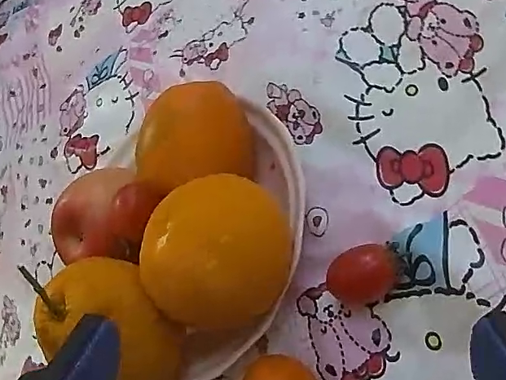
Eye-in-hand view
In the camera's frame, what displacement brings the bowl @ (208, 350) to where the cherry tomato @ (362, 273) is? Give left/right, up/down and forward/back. 8.0 centimetres right, then 4.9 centimetres up, then 2.9 centimetres back.
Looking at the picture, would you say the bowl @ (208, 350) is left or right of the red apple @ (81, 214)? Right.
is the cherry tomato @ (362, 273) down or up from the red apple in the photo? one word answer Down.
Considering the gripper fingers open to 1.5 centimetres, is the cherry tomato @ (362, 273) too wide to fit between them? Yes.
